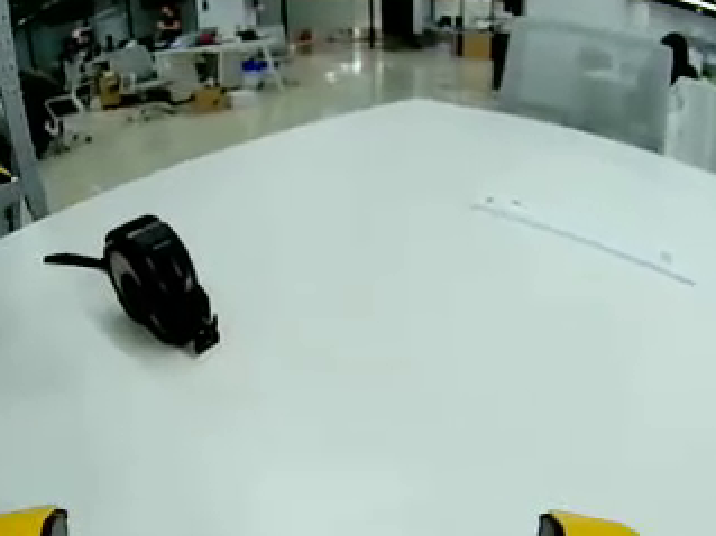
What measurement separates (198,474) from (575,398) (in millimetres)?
238

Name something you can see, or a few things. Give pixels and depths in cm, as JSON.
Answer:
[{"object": "tape measure", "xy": [160, 279], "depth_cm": 32.3}]

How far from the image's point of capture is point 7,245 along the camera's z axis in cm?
51.2

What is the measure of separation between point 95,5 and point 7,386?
247.65 inches

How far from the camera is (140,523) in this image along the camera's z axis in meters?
0.202

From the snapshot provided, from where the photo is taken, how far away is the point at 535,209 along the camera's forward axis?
0.527m

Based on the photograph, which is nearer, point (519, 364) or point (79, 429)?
point (79, 429)

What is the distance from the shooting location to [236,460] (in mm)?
243

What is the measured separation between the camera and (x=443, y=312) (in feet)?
1.188

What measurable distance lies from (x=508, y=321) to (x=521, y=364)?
0.158ft

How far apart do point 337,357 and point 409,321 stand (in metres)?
0.066

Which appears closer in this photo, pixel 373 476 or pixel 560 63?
pixel 373 476

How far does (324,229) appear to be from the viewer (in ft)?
1.566

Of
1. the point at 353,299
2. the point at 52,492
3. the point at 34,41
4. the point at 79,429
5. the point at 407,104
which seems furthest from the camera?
the point at 34,41

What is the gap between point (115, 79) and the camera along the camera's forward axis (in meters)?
4.446

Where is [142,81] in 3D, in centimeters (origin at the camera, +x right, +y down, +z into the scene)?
(-228.3, -205.2, 449.9)

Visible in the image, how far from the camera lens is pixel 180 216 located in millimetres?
512

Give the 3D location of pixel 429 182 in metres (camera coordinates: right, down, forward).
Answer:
(0.091, -0.107, 0.588)
